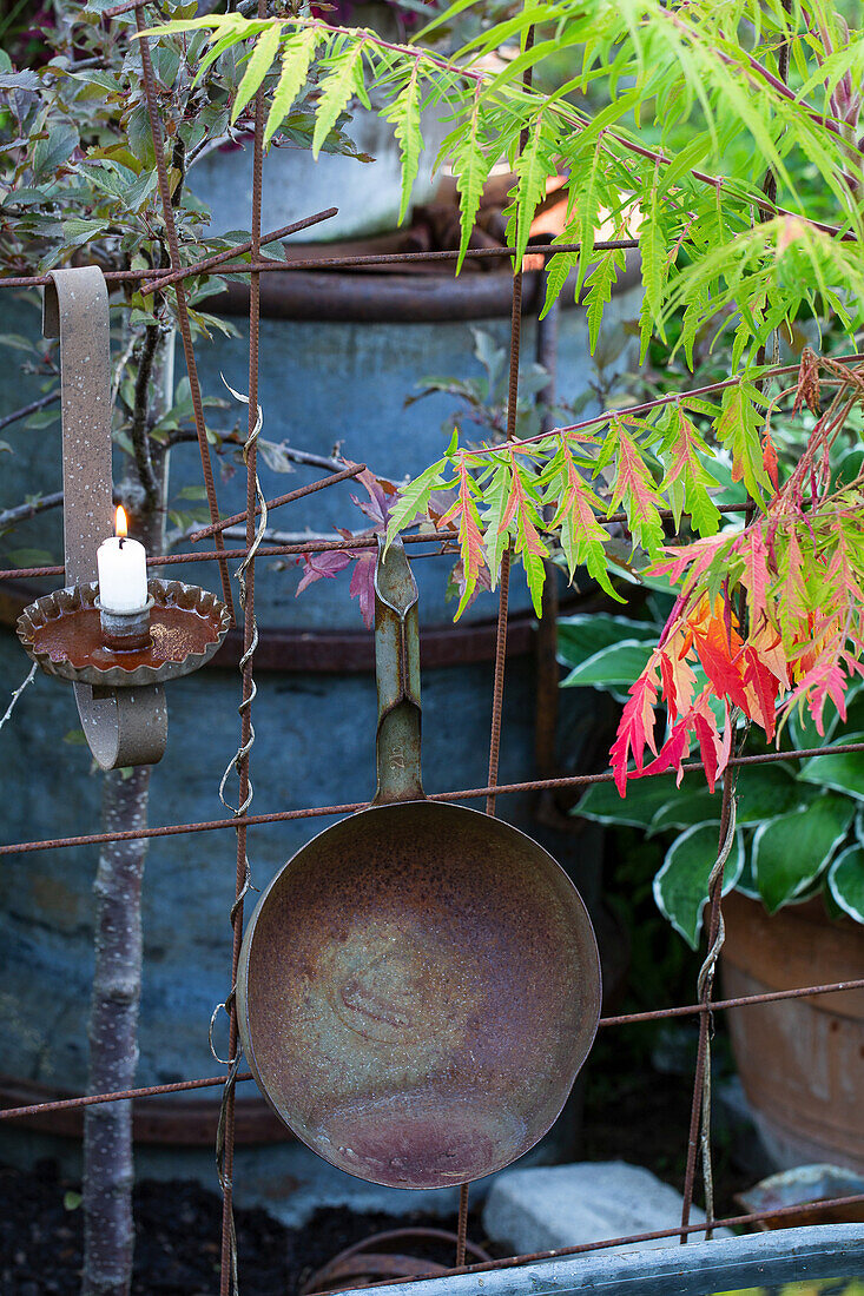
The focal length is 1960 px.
- depth order the hanging frying pan at [420, 967] vs the lit white candle - farther: the hanging frying pan
- the lit white candle width estimate: 0.025 m
- est. length of the rusted candle drip tray: 0.112 m
- the hanging frying pan at [420, 967] span across: 0.219 m
- the hanging frying pan at [420, 967] measured length: 0.393 m
